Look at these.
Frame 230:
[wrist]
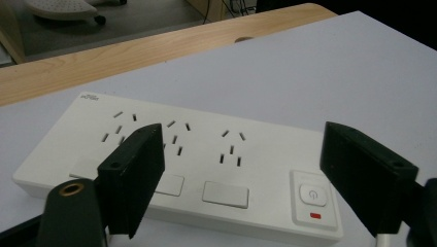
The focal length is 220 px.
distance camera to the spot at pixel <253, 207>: 143 millimetres
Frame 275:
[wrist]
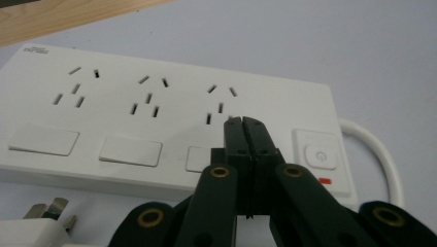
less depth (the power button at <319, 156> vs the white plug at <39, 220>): the white plug
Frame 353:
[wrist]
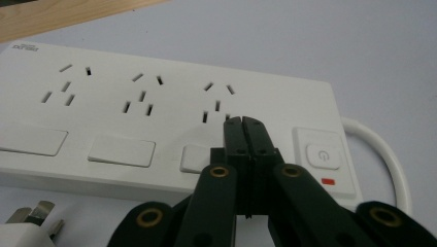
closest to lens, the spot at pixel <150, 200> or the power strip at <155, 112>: the spot at pixel <150, 200>
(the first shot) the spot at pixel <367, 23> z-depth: 394 millimetres
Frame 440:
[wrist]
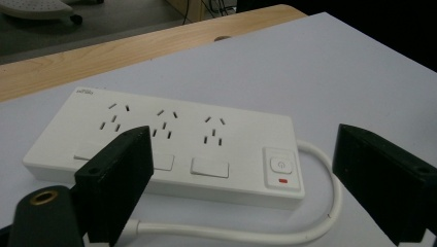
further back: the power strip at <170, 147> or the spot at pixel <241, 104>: the spot at pixel <241, 104>
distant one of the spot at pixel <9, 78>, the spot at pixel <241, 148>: the spot at pixel <9, 78>
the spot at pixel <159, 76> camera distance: 272 millimetres
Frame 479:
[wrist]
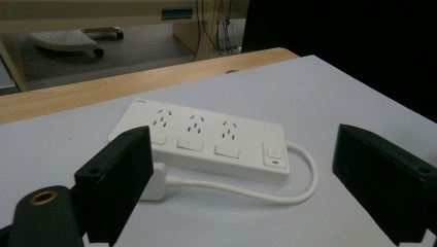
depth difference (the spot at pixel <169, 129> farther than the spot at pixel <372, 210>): 197 millimetres
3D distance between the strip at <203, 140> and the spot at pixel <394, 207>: 214 millimetres
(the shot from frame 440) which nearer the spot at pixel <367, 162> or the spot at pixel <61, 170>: the spot at pixel <367, 162>
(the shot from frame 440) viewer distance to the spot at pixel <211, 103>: 255 millimetres
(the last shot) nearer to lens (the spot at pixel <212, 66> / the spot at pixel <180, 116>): the spot at pixel <180, 116>
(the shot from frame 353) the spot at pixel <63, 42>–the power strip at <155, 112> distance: 123 millimetres
